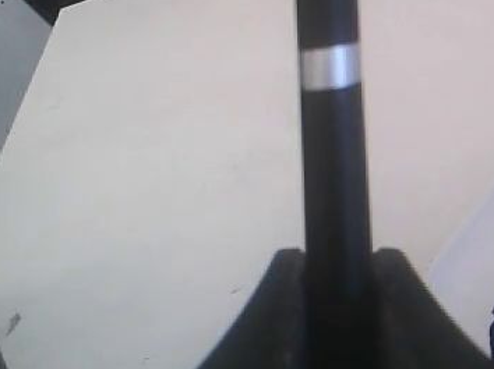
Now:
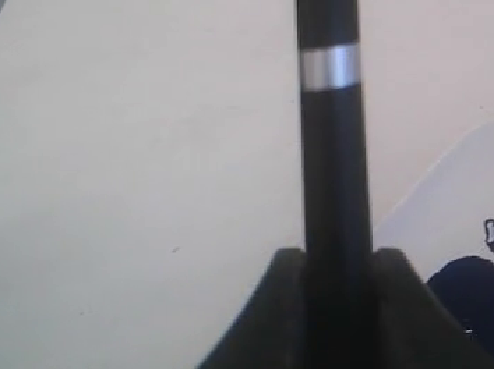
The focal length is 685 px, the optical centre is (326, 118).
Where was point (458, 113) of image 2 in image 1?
out of view
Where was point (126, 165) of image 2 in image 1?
[175, 213]
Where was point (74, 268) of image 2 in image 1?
[135, 315]
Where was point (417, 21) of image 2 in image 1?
[448, 60]
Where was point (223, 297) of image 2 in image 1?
hidden
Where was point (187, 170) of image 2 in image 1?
[237, 214]
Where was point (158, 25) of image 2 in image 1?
[190, 81]
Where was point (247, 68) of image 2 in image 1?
[284, 115]
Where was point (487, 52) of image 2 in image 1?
out of view
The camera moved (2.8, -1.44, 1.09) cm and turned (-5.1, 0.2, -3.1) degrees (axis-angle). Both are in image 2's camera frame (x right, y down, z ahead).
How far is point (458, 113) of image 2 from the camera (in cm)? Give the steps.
In image 1: out of view, so can't triangulate
Depth by eye: about 43.1 cm
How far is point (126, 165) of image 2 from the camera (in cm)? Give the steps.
In image 1: (175, 213)
Lens distortion: small
Corrected for the turn = (175, 213) rotated by (5.1, -0.2, 3.1) degrees = (170, 143)
Parallax in x = 170 - 126 = 44 px
Pixels from centre = 170 - 326 = -156 px
Depth = (focal length * move right - pixels from centre * move ahead) / parallax = (685 * 2.8 - (-156) * 1.09) / 44 = (1918 - (-170.04)) / 44 = 2088.04 / 44 = 47.5 cm
